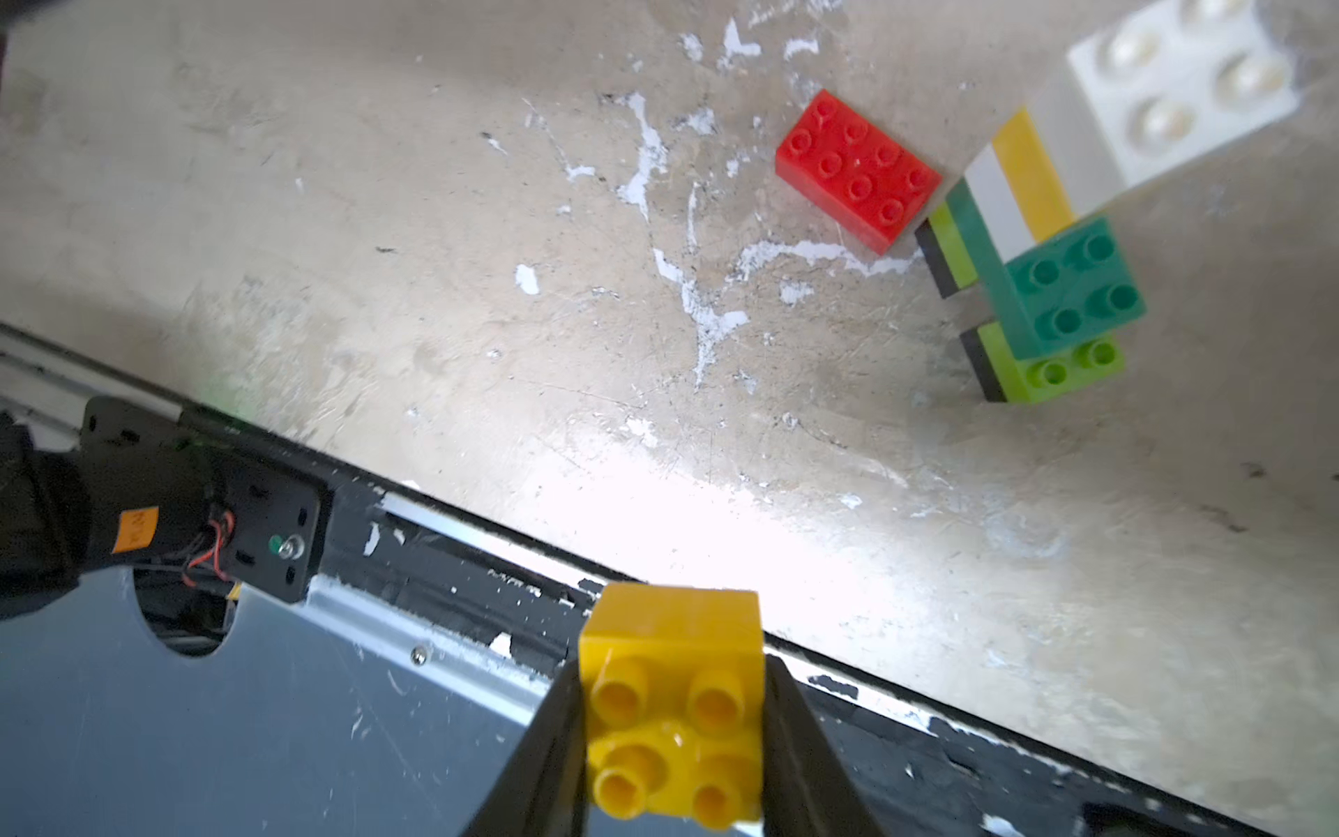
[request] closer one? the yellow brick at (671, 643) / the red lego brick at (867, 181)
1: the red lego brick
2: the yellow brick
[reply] 2
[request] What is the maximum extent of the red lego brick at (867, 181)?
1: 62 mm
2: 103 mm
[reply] 1
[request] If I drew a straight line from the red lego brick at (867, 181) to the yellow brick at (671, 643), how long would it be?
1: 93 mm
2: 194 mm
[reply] 2
